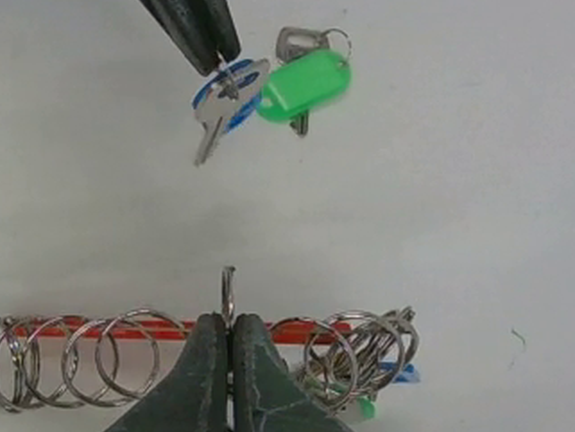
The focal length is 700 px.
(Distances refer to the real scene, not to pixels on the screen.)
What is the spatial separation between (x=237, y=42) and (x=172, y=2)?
21 millimetres

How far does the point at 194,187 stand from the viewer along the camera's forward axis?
0.275 m

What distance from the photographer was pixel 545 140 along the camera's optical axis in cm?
34.4

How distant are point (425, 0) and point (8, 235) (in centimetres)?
22.6

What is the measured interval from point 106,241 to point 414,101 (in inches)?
6.12

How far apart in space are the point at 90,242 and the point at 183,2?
11.7 centimetres

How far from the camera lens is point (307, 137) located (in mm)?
300

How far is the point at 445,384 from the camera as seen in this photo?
281mm

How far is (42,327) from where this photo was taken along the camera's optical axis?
0.224 metres

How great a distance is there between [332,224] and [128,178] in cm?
8.5

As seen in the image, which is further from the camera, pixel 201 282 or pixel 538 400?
pixel 538 400

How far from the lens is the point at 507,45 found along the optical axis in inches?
14.07

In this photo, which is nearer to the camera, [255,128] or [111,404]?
[111,404]

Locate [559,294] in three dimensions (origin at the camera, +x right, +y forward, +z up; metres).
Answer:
(0.120, 0.315, -0.035)

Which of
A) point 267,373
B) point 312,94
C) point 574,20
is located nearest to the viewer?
point 267,373

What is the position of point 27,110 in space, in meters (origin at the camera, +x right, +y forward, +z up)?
(-0.100, 0.264, 0.040)

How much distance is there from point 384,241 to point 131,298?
10.8 cm

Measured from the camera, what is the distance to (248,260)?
272 millimetres

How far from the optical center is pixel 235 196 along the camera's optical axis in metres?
0.280

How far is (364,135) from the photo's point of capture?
311 mm

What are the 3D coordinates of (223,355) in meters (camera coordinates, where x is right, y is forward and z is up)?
(-0.011, 0.116, -0.023)

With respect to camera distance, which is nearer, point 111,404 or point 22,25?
point 111,404

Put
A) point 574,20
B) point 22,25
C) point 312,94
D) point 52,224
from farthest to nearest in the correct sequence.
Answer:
point 574,20, point 312,94, point 22,25, point 52,224
